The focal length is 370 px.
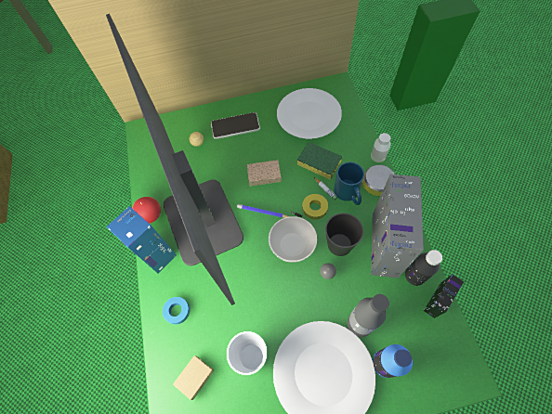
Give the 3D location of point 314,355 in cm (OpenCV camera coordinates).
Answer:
(8.7, 33.8, 84.5)

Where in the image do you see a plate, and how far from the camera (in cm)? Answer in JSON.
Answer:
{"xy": [323, 376], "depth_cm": 82.5}

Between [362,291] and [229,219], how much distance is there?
390 mm

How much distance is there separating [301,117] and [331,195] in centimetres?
29.0

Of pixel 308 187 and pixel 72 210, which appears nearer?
pixel 308 187

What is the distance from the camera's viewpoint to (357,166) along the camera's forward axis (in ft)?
3.19

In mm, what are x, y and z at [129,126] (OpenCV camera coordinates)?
(-465, -255, 1172)

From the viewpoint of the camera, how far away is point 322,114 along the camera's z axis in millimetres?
1153

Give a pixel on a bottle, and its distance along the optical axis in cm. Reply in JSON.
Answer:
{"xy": [424, 267], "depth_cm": 81.7}

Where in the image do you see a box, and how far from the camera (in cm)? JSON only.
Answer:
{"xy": [397, 226], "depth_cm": 76.0}

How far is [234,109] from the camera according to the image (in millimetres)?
1185

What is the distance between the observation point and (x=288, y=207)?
1.02 meters

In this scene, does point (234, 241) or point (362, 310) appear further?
point (234, 241)

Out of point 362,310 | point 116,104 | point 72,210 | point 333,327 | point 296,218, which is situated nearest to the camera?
point 362,310

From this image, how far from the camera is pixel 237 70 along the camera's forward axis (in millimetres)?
1144

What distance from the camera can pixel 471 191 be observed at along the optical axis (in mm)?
2033

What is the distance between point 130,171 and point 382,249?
2.453 feet

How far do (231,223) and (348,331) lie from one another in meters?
0.40

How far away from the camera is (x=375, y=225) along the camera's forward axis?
36.55 inches

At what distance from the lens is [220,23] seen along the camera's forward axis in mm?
993
